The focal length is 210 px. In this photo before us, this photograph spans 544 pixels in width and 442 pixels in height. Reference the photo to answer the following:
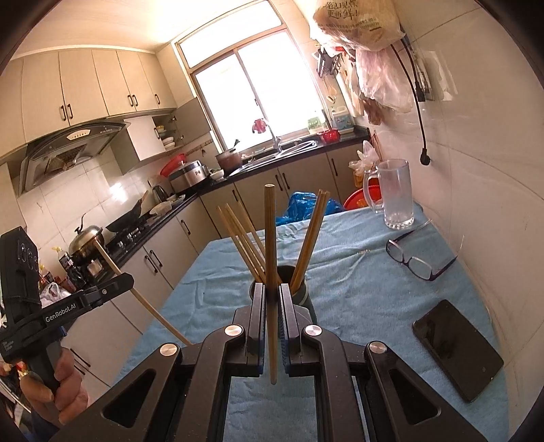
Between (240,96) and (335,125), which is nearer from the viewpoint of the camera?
(335,125)

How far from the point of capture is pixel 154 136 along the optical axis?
61.98 inches

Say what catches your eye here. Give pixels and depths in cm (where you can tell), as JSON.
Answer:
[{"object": "glass mug", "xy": [394, 193]}, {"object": "black phone", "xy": [457, 348]}, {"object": "dark grey utensil cup", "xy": [304, 294], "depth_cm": 27.2}]

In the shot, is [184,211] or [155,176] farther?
[155,176]

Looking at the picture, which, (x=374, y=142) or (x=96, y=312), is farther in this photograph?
(x=374, y=142)

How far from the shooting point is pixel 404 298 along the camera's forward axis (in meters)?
0.278

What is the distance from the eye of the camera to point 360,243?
0.439 meters

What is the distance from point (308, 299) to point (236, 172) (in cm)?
150.1

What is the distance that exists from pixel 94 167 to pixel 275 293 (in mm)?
1904

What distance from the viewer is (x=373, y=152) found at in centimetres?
101.6

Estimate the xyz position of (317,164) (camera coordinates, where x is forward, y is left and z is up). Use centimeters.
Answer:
(137.6, -34.5, 49.1)

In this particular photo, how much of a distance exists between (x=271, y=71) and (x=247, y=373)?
221.9cm

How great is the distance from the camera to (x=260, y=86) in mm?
1669

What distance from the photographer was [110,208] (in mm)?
1353

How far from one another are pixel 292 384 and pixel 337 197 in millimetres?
1398

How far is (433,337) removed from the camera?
0.627 feet

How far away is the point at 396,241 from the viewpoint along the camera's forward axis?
0.387m

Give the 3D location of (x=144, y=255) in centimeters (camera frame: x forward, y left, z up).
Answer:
(108.6, 73.8, -12.0)
